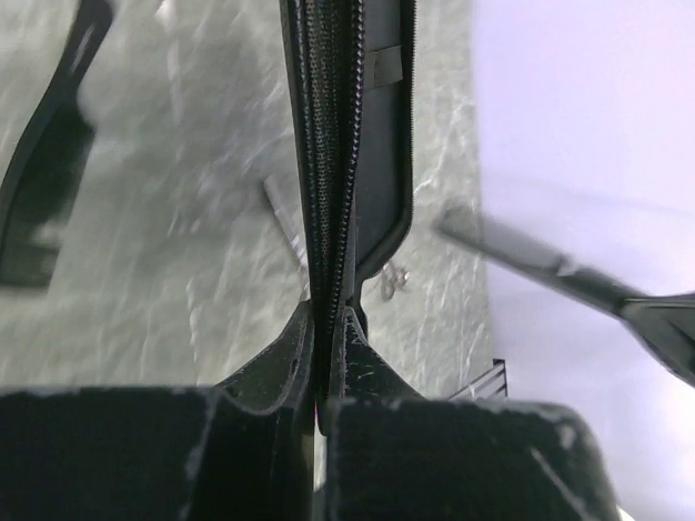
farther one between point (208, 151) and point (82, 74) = point (208, 151)
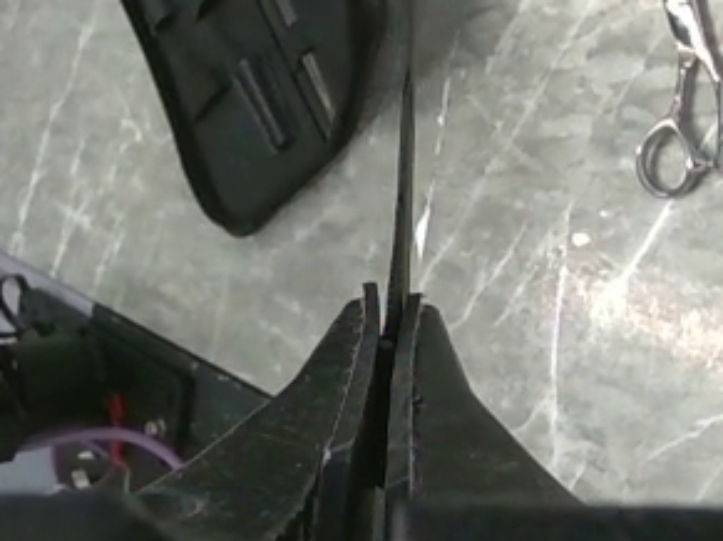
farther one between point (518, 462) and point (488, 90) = point (488, 90)
